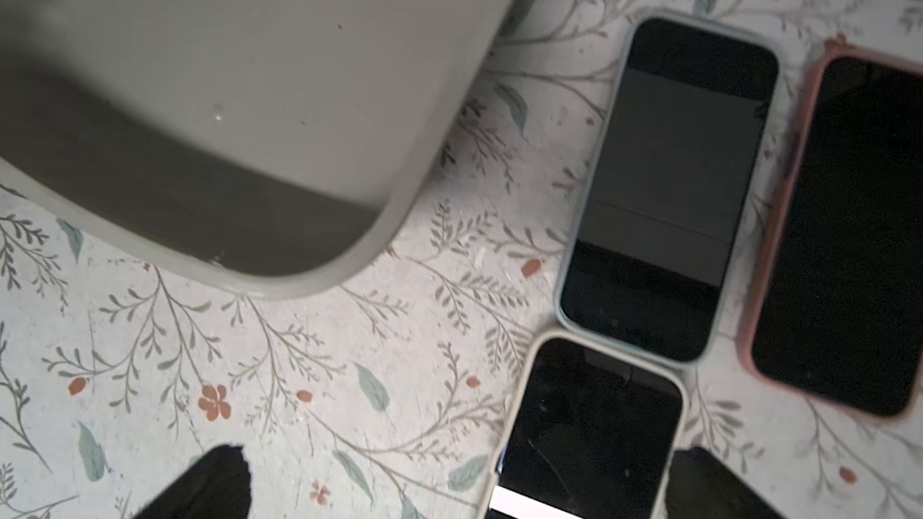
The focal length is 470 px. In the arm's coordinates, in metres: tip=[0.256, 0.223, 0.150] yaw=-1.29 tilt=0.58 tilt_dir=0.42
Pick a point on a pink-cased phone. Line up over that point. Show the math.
Pink-cased phone: at (841, 50)
Going straight down, the gripper lands at: (492, 342)
Gap right in the image ≈ 0.167 m
Gap up in the image ≈ 0.131 m
Image right, in the arm's axes = (cos(yaw), sin(yaw)) = (cos(-1.29), sin(-1.29)) = (0.277, -0.961)
Image up, in the arm's axes = (-sin(yaw), cos(yaw)) = (0.961, 0.277)
Move = gap right * image right + gap up * image up = 0.167 * (0.277, -0.961) + 0.131 * (0.961, 0.277) = (0.172, -0.124) m
Target = tip + move = (0.256, 0.223) + (0.172, -0.124) = (0.428, 0.099) m
Length of the move = sqrt(0.172^2 + (-0.124)^2) = 0.212 m
Lined up before moving (within 0.02 m)? 0.212 >= 0.02, so no
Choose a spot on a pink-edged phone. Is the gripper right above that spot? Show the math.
Pink-edged phone: at (855, 252)
Going straight down, the gripper lands at: (492, 342)
Gap right in the image ≈ 0.168 m
Gap up in the image ≈ 0.042 m
Image right, in the arm's axes = (cos(yaw), sin(yaw)) = (cos(-1.29), sin(-1.29)) = (0.277, -0.961)
Image up, in the arm's axes = (-sin(yaw), cos(yaw)) = (0.961, 0.277)
Move = gap right * image right + gap up * image up = 0.168 * (0.277, -0.961) + 0.042 * (0.961, 0.277) = (0.087, -0.150) m
Target = tip + move = (0.256, 0.223) + (0.087, -0.150) = (0.343, 0.073) m
Length of the move = sqrt(0.087^2 + (-0.150)^2) = 0.173 m
Lined up (within 0.02 m)? 0.173 >= 0.02, so no
